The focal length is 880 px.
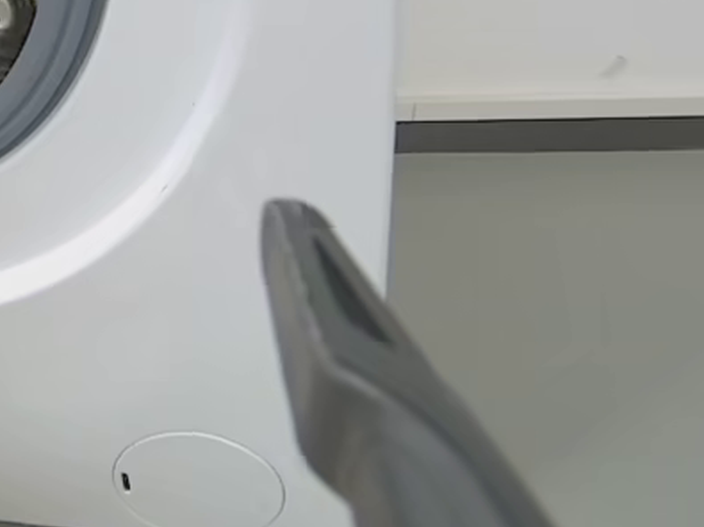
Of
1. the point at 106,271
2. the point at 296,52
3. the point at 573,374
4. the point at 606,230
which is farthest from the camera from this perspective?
the point at 606,230

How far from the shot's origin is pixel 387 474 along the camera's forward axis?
0.269 feet

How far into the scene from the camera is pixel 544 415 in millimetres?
809

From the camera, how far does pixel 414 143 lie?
3.650ft

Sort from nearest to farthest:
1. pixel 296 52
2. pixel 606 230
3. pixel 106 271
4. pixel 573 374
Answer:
pixel 296 52 → pixel 106 271 → pixel 573 374 → pixel 606 230

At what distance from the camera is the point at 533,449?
778 mm

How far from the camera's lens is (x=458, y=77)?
107.3 cm

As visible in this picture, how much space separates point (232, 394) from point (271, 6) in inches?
9.87

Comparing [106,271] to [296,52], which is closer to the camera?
[296,52]

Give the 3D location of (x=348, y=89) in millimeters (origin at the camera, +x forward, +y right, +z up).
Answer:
(430, -2, 82)

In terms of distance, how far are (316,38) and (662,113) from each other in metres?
0.771

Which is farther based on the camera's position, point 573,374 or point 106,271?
point 573,374

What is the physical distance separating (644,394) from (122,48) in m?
0.572

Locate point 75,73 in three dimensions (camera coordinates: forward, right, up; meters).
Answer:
(0.441, -0.141, 0.099)

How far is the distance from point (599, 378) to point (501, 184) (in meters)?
0.306

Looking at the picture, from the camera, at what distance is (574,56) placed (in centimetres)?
106.5

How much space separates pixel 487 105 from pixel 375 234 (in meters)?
0.643

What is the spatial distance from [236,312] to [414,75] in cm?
62.3

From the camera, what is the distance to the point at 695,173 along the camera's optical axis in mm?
1108

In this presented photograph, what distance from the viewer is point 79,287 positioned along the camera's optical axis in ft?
1.632

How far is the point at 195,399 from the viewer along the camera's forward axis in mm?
555

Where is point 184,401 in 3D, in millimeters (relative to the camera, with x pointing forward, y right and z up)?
(555, -103, -87)
